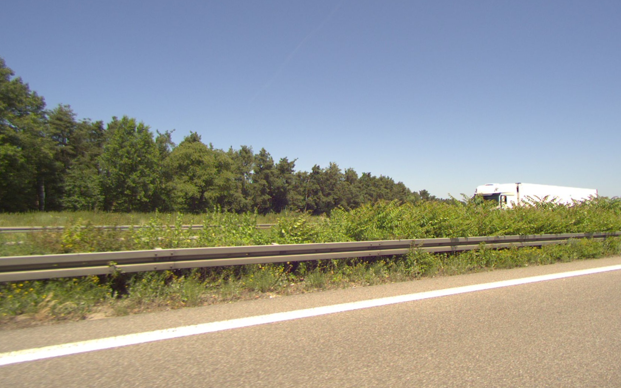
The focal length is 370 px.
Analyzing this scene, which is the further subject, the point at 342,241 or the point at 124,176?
the point at 124,176

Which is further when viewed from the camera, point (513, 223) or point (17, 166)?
point (17, 166)

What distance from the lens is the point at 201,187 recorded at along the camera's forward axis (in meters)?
64.7

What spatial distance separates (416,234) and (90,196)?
193 ft

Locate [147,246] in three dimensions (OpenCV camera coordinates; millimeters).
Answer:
(-2703, 846, 6210)

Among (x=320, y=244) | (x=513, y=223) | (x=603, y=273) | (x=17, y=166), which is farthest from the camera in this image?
(x=17, y=166)

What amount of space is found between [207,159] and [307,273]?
57967 millimetres

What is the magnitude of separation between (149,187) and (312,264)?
2234 inches

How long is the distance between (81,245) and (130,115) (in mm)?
61998

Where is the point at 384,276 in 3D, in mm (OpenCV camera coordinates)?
(1482, 1583, 7284)

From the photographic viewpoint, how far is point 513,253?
9.18 metres

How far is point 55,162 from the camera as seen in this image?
54134 millimetres

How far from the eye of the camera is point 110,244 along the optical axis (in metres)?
5.47

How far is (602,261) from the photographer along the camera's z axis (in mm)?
9549

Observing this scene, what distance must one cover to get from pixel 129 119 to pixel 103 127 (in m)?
7.27

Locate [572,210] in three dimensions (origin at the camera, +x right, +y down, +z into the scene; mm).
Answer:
(8867, 536, 12219)

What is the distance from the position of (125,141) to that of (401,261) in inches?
2297

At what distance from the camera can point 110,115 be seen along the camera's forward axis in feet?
215

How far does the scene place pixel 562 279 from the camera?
717 centimetres

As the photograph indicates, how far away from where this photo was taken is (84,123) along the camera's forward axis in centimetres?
6059

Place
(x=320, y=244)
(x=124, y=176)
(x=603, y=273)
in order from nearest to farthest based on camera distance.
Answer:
1. (x=320, y=244)
2. (x=603, y=273)
3. (x=124, y=176)

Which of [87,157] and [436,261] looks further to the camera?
[87,157]

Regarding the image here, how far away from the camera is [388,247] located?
7.70m
